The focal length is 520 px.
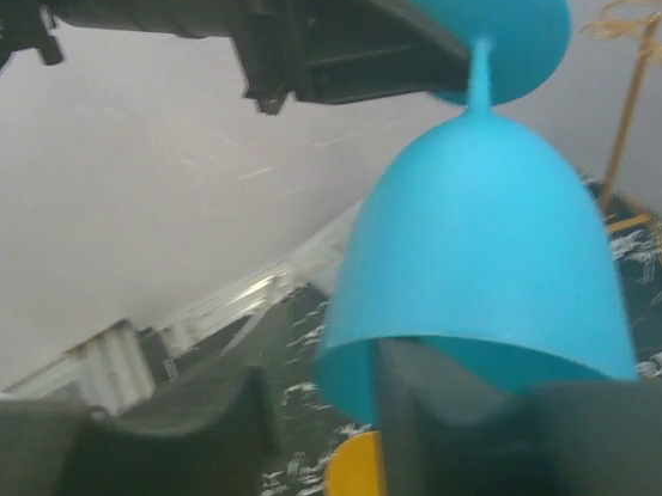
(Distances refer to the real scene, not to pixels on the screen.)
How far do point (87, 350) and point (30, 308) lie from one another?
105 mm

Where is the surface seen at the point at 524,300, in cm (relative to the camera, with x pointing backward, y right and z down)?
(-11.0, 4.1, 1.1)

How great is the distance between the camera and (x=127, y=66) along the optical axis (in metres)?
0.589

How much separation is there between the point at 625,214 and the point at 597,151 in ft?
0.359

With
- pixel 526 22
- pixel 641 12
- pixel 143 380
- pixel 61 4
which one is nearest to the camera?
pixel 143 380

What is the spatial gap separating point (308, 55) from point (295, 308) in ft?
1.822

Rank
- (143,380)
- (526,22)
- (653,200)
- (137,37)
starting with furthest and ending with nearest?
(653,200)
(137,37)
(526,22)
(143,380)

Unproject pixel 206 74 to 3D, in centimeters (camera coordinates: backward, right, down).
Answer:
(-64.2, -15.4, -21.5)

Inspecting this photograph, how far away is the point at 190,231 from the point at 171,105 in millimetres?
193

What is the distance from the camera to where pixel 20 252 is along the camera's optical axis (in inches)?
25.43

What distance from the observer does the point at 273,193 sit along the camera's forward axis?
799 millimetres

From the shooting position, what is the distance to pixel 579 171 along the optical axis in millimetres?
848

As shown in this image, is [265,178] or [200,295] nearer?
[265,178]

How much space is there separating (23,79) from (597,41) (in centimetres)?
72.0

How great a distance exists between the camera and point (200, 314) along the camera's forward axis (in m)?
0.797

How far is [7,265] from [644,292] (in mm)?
808

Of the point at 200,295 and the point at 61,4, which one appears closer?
the point at 61,4

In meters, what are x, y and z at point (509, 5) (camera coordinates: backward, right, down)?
(-0.208, 0.072, -0.099)

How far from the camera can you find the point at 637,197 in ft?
2.532

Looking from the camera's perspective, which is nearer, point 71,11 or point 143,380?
point 143,380

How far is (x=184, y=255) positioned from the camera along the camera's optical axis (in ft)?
2.557

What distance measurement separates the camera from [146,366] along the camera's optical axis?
0.100 metres

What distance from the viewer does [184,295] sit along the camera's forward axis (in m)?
0.823
